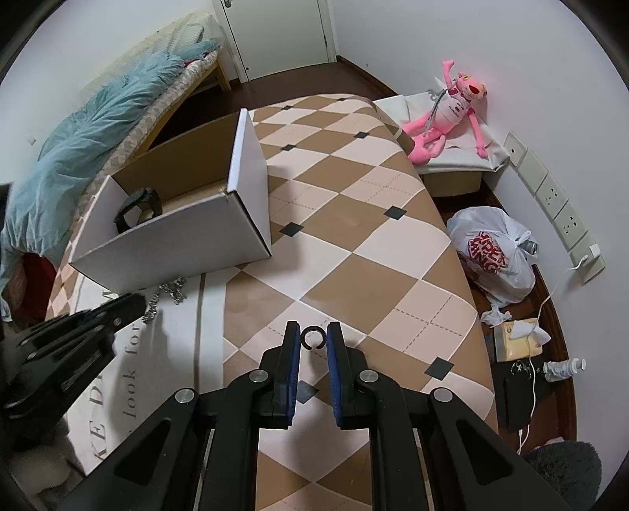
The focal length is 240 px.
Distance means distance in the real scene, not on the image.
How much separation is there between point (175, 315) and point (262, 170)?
5.76 inches

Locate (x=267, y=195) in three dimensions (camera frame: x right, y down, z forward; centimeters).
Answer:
(-4.1, -6.6, 21.1)

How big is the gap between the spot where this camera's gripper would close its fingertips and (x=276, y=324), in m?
0.04

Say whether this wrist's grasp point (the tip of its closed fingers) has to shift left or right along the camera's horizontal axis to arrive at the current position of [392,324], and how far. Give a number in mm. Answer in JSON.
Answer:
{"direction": "right", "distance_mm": 48}

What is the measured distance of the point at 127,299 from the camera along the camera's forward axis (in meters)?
0.14

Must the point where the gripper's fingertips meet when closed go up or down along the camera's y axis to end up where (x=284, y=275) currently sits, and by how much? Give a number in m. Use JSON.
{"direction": "up", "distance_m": 0.031}

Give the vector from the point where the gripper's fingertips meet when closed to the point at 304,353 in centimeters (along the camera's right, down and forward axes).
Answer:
(-0.6, 1.7, 1.4)

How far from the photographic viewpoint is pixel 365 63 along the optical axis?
122.8cm

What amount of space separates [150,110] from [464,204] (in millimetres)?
1167

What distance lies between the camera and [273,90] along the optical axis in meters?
1.48

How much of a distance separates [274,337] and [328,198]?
0.12 m

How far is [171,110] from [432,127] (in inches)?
41.96

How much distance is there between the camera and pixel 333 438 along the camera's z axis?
0.12 meters

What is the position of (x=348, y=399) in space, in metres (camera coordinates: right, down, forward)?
(0.011, 0.042, 0.068)

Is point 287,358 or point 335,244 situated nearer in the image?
point 287,358

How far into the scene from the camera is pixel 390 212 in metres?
0.18

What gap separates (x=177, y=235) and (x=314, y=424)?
0.478ft

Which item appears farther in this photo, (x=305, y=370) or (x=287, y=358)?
(x=305, y=370)

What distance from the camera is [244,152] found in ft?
0.48

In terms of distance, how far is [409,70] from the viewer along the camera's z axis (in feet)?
2.57

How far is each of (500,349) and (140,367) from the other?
664mm

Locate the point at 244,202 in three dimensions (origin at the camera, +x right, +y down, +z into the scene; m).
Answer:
(-0.039, -0.037, 0.133)

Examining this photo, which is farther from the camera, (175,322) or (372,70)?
(372,70)

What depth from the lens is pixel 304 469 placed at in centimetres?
10.7

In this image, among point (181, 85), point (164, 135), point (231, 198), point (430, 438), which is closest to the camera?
point (430, 438)

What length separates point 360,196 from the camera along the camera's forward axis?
0.644ft

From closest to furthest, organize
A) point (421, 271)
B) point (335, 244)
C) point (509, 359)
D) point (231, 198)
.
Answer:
point (231, 198) < point (421, 271) < point (335, 244) < point (509, 359)
